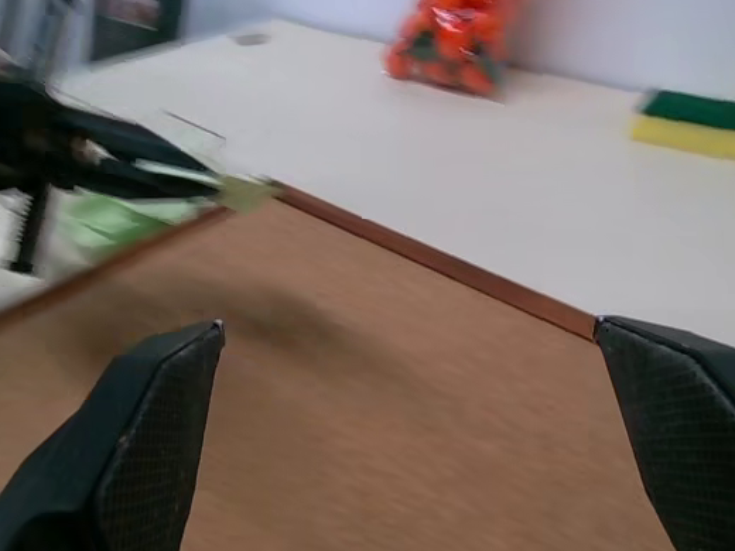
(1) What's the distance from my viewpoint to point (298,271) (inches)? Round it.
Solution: 13 inches
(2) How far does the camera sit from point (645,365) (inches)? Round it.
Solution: 3 inches
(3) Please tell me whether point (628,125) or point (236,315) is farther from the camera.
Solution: point (628,125)
